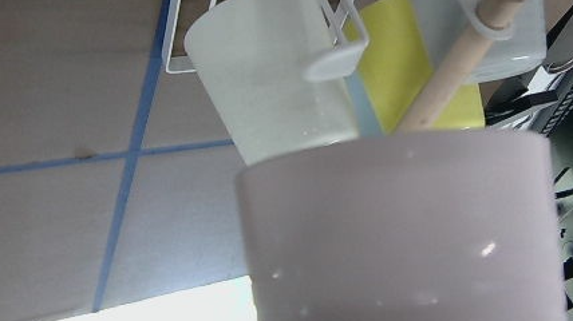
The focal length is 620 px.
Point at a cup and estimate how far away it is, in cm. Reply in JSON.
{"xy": [404, 260], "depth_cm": 10.7}
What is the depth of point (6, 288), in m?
0.672
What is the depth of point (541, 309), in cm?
11.8
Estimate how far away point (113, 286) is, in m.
0.791
